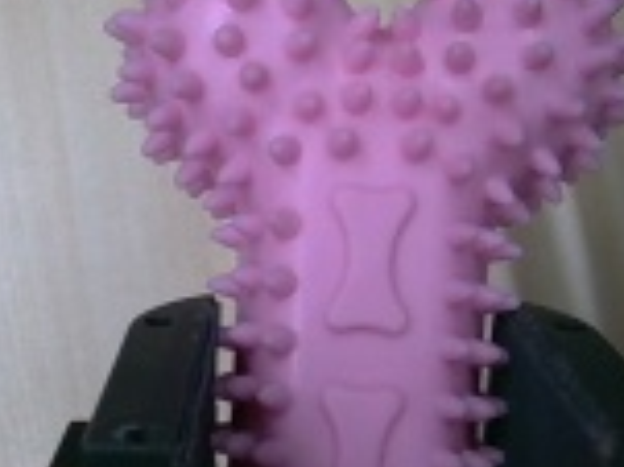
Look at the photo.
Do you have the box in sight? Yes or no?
No
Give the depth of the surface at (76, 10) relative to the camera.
Approx. 21.8 centimetres
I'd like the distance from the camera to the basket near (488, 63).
Basket not visible
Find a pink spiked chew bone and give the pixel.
(353, 427)
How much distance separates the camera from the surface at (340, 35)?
Approx. 8.4 centimetres
